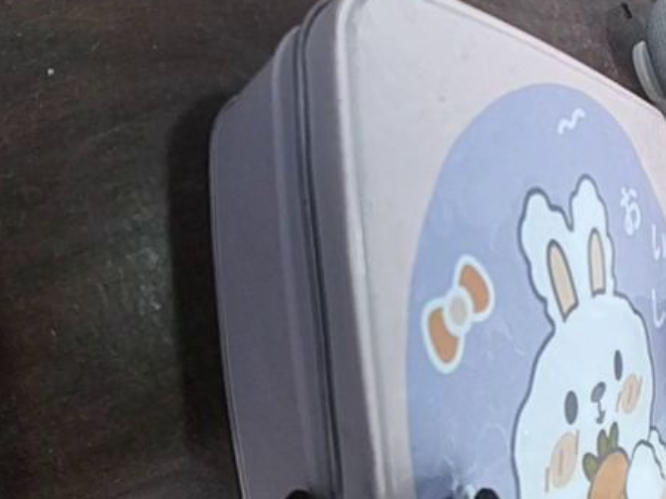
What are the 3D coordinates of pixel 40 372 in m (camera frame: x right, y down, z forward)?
(-0.073, 0.030, 0.108)

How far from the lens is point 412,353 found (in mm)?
84

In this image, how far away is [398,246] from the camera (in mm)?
86

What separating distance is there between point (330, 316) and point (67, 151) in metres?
0.086

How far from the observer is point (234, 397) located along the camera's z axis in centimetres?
11.9

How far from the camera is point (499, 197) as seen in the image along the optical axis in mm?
104

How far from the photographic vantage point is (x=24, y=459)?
0.102 metres

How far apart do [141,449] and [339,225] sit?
0.276 ft

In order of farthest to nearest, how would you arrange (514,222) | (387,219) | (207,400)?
1. (207,400)
2. (514,222)
3. (387,219)

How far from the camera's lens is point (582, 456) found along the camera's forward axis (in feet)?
0.378

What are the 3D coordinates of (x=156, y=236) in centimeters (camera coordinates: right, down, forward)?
(-4.7, -0.4, 12.7)

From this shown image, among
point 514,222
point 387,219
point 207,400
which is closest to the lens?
point 387,219

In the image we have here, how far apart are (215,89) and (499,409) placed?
0.115 metres

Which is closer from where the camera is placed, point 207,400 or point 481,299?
point 481,299

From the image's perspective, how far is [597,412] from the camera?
0.122 meters

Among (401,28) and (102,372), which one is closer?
(401,28)

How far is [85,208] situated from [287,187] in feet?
0.209

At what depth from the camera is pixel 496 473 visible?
0.094m

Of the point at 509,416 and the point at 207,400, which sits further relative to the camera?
the point at 207,400

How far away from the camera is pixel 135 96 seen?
128 millimetres

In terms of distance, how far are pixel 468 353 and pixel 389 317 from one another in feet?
0.072

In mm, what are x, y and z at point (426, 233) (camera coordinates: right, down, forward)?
(17, -3, 90)

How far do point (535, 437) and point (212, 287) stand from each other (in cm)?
9.2
